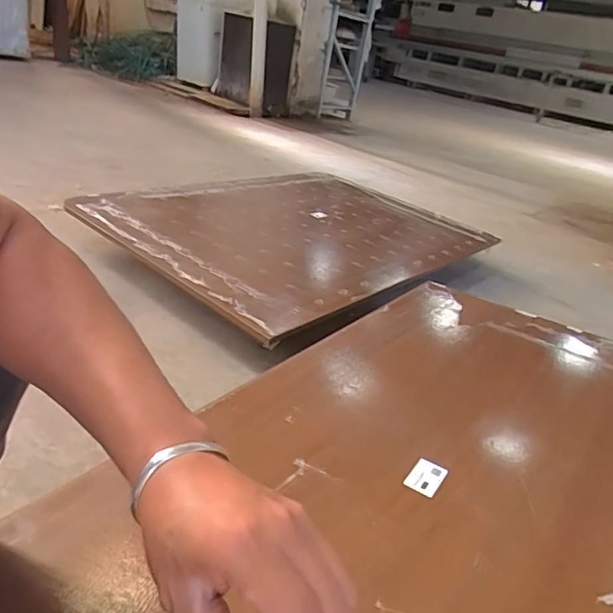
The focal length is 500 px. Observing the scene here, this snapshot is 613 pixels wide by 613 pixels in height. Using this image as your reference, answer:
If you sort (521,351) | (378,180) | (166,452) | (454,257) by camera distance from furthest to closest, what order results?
(378,180)
(454,257)
(521,351)
(166,452)

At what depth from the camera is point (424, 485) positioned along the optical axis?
67.2 centimetres

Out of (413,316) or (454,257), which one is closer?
(413,316)

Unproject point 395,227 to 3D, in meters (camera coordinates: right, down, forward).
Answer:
(0.317, -0.279, 1.777)

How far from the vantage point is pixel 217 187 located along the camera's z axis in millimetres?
1815

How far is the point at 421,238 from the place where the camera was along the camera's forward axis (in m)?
1.713

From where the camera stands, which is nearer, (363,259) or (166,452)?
(166,452)

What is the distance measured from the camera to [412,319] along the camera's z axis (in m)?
1.091

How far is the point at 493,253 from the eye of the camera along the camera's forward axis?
1916 mm

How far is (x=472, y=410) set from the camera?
81.8cm

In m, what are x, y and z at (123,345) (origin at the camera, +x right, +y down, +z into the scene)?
(-0.125, 0.027, 0.342)

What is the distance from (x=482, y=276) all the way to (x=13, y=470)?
1.630 m

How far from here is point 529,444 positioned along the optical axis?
2.460 ft

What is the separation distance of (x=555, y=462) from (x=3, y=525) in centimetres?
72.3

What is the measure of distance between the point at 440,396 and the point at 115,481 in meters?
0.523

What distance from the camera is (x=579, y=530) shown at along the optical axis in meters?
0.617

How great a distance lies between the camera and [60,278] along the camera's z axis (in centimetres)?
34.7

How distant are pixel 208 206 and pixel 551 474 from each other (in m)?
1.272

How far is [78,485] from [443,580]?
45.6 centimetres

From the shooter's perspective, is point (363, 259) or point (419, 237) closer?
point (363, 259)

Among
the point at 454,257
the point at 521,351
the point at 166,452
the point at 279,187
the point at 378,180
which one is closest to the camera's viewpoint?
the point at 166,452

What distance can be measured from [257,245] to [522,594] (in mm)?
1072

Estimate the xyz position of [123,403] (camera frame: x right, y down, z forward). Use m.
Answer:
(-0.112, 0.059, 0.306)
